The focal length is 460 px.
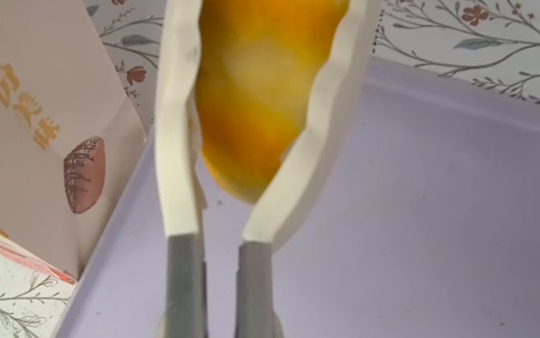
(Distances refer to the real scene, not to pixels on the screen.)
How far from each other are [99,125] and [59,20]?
0.07m

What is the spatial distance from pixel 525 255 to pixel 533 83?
11.0 cm

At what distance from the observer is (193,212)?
0.10 m

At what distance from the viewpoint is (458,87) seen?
0.32 m

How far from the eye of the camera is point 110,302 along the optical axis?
0.905ft

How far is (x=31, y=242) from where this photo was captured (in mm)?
220

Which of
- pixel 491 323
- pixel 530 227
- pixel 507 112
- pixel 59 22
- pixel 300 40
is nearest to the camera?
pixel 300 40

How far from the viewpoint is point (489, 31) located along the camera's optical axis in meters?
0.34

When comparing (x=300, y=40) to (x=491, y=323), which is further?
(x=491, y=323)

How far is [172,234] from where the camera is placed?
3.62 inches

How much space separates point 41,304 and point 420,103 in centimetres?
27.7

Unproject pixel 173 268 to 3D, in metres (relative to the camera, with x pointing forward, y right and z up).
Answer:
(0.086, -0.019, -0.018)

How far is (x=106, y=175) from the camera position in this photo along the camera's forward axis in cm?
28.8

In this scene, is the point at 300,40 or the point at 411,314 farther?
the point at 411,314

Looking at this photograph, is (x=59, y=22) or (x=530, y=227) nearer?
(x=59, y=22)

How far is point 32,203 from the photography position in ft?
0.72

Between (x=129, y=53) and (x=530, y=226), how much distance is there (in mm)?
294

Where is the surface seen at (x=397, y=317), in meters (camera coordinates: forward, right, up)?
(0.262, 0.072, -0.080)

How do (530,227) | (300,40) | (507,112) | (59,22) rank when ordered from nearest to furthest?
(300,40) → (59,22) → (530,227) → (507,112)

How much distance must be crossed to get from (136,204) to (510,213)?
0.755 ft

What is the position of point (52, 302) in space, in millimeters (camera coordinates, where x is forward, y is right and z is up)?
(283, -145, -82)

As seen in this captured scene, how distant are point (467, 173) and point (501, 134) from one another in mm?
32

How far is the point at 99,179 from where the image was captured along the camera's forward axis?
11.10 inches
